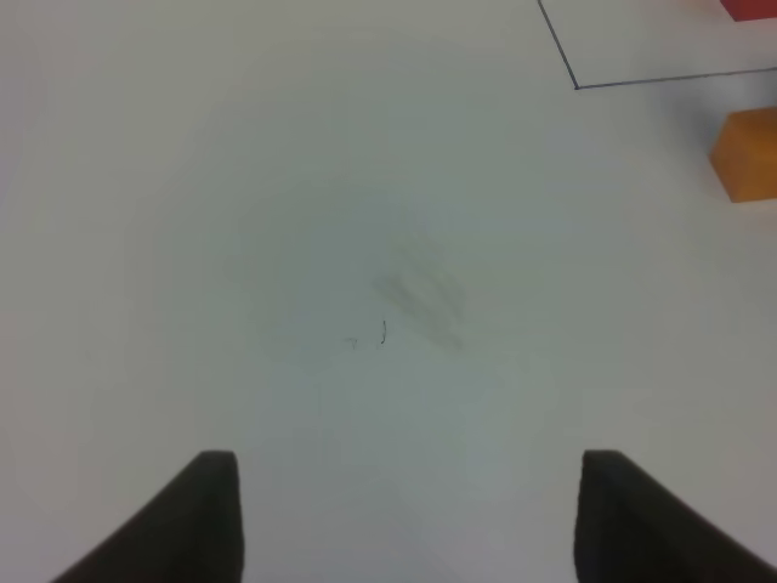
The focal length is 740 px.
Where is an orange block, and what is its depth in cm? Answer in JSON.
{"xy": [743, 157], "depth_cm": 42.0}
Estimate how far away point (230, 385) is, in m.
0.368
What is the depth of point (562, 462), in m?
0.343
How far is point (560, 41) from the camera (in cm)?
51.3
